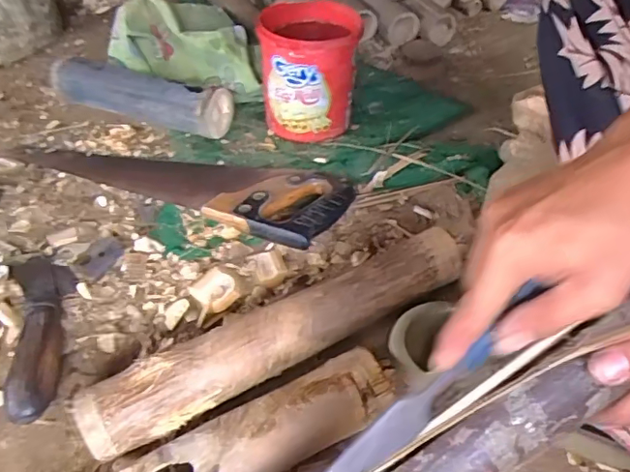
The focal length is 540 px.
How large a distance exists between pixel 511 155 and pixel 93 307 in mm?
534

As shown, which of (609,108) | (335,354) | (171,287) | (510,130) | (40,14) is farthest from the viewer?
(40,14)

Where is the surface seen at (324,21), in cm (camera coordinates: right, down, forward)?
(1.4, -31.5, 79.7)

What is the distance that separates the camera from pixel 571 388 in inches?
12.66

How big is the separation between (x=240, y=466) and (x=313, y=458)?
0.068m

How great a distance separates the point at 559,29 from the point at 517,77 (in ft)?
1.612

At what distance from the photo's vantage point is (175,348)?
493 millimetres

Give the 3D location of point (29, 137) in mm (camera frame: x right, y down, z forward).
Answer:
(-423, -146, 809)

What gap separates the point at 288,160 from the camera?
74.3cm

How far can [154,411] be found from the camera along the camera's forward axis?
0.460m

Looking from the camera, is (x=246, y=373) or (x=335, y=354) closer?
(x=246, y=373)

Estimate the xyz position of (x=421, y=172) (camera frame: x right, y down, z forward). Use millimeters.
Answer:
(139, -83, 708)

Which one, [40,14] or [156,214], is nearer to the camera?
[156,214]

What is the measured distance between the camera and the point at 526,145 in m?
0.698

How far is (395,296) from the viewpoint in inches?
21.56

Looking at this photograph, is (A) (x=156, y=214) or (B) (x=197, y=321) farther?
(A) (x=156, y=214)

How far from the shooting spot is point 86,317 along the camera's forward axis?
57.5cm

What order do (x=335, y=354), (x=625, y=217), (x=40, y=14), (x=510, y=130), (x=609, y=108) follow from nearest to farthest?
(x=625, y=217) → (x=609, y=108) → (x=335, y=354) → (x=510, y=130) → (x=40, y=14)

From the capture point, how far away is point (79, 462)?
480mm

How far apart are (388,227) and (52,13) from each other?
2.470ft

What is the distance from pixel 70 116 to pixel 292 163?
0.379 metres

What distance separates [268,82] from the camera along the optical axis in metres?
0.757

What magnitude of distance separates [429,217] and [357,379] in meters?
0.279
